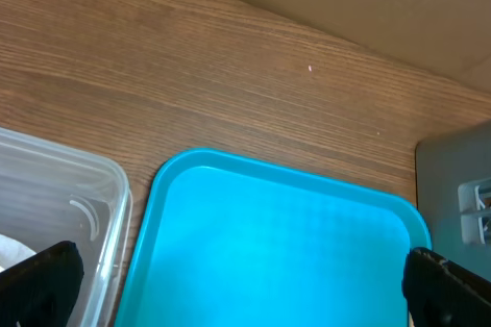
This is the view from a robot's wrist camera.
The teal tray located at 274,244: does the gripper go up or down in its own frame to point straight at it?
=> Down.
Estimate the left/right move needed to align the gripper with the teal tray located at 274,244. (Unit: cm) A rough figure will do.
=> Right: 3 cm.
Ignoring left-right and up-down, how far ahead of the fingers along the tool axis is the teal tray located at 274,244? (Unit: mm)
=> 183 mm.
